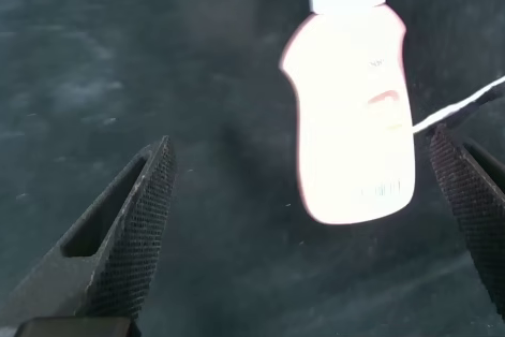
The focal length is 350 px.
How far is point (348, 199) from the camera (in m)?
0.158
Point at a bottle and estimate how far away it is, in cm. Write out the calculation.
Pixel: (342, 61)
Opposite edges: (296, 96), (405, 88)
Apparent span = √((405 − 296)² + (96 − 88)²) = 109 px
Real span ≈ 4.4 cm
Distance = focal length × real span / apparent span = 350 × 4.4 / 109 = 14.1 cm
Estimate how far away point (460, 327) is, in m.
0.241
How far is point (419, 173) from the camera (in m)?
0.187
